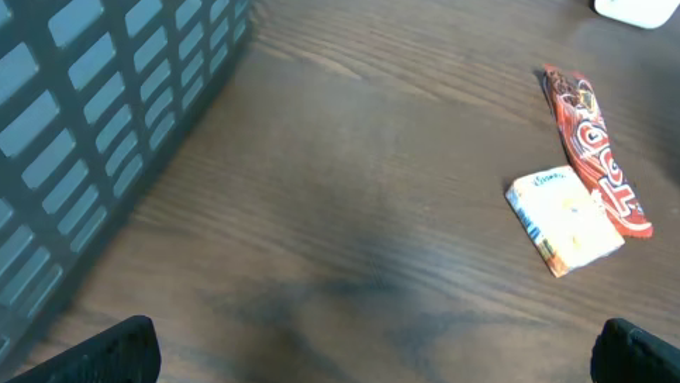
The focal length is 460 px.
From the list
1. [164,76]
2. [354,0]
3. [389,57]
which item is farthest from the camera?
[354,0]

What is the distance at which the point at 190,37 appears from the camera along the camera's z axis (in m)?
0.268

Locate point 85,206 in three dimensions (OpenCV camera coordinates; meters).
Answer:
(-0.128, 0.007, 0.239)

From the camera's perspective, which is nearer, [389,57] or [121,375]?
[121,375]

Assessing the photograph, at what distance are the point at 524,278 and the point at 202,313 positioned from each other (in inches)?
8.62

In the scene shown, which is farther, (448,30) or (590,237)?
(448,30)

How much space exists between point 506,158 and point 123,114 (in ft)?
0.929

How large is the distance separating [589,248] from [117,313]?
1.012ft

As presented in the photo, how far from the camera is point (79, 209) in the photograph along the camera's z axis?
0.236 meters

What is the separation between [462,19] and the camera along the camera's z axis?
0.459 meters

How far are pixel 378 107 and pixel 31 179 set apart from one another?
25.6cm

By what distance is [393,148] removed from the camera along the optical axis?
36.4 cm

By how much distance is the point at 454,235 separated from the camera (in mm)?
331

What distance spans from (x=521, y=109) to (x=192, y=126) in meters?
0.282

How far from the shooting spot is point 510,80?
0.421 metres

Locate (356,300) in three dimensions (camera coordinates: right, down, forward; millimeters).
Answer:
(12, 71, 299)

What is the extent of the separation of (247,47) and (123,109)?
0.190 meters

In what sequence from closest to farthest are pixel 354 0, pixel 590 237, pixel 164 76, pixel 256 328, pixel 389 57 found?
pixel 164 76
pixel 256 328
pixel 590 237
pixel 389 57
pixel 354 0

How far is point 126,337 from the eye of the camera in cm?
9.1

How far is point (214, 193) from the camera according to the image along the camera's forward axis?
0.325 metres

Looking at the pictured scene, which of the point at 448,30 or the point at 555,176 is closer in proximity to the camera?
the point at 555,176

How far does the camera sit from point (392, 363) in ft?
0.923

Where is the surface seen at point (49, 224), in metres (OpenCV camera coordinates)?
(-0.131, 0.015, 0.216)
